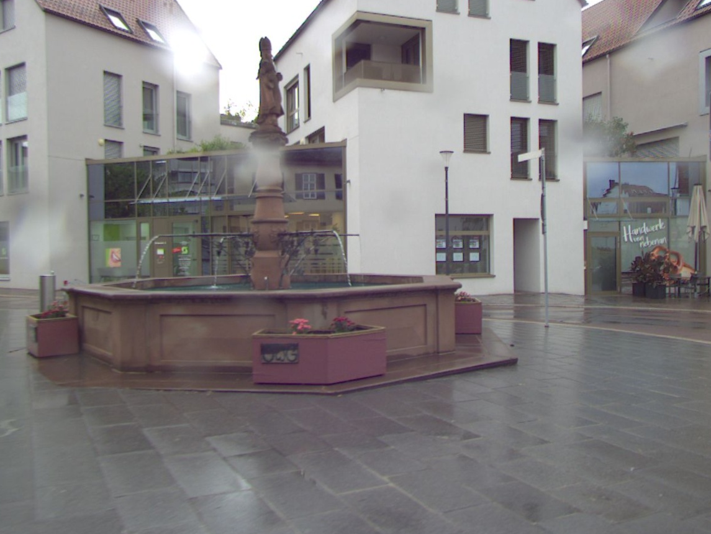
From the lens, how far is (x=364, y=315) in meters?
7.66

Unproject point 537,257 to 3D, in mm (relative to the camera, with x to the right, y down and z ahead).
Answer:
(7165, -378, 24610)

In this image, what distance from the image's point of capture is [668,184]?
25488 millimetres

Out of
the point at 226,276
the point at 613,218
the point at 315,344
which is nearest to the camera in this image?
the point at 315,344

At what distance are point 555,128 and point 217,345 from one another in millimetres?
20799

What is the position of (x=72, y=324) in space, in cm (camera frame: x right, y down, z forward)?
(-405, 79, 869)

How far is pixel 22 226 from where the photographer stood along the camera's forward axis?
25294 mm

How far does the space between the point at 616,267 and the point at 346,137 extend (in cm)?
1326

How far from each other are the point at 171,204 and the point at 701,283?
20.5m

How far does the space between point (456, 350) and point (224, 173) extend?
56.6ft

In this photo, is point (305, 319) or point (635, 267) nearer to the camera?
point (305, 319)

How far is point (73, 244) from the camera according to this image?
25.2 m

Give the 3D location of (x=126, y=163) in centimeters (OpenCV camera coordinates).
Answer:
(-951, -411, 2515)

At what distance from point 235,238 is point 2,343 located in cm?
413

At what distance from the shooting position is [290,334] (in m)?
6.58

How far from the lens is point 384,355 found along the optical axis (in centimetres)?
783

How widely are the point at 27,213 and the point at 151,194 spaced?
538cm

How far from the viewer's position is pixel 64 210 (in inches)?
978

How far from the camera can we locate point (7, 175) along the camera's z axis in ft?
85.1

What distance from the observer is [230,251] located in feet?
31.1

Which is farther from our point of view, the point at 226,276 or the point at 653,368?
the point at 226,276

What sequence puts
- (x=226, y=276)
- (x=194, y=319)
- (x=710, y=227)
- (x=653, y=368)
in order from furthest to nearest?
(x=710, y=227) → (x=226, y=276) → (x=653, y=368) → (x=194, y=319)

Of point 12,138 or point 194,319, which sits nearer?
point 194,319
